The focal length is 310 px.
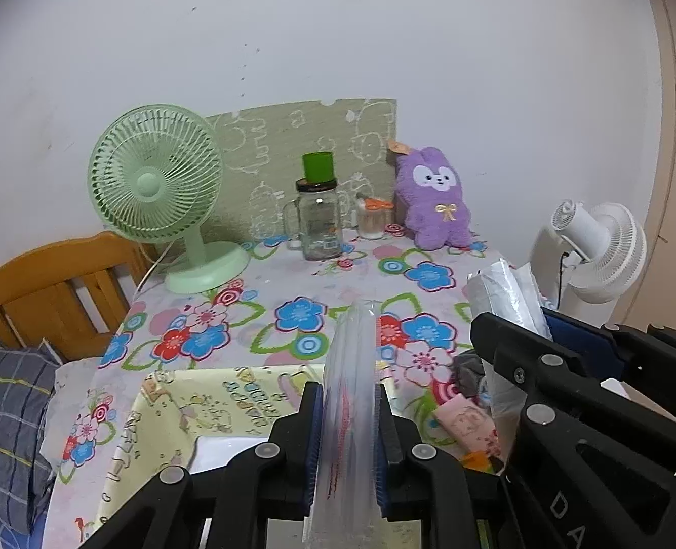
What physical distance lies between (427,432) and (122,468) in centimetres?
26.3

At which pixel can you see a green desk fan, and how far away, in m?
[156,196], 0.371 m

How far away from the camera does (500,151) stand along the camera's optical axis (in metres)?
0.644

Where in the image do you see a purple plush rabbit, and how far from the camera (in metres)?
(434, 196), 0.559 metres

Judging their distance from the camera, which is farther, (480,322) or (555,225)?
(555,225)

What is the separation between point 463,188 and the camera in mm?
685

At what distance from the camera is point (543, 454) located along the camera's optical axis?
43mm

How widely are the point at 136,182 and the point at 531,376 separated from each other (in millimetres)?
459

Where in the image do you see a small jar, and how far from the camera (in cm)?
(372, 218), 60.4 cm

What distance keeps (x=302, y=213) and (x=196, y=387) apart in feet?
1.204

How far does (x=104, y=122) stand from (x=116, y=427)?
0.603 metres

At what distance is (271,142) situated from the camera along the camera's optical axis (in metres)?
0.581

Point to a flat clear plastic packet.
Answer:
(351,363)

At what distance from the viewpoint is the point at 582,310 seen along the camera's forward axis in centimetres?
99.6

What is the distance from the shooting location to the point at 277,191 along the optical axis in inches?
24.95

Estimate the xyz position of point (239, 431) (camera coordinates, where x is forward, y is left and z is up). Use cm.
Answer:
(24.1, 8.9, -13.7)

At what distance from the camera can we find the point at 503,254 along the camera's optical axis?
31.29 inches

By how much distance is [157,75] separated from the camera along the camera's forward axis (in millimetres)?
456

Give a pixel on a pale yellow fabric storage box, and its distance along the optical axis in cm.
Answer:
(161, 413), 20.7 cm

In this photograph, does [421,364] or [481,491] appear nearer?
[481,491]

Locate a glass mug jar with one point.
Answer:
(320, 221)

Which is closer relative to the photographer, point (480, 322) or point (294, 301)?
point (480, 322)

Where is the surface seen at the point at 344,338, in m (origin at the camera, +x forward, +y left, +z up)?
(0.128, -0.003, -0.027)
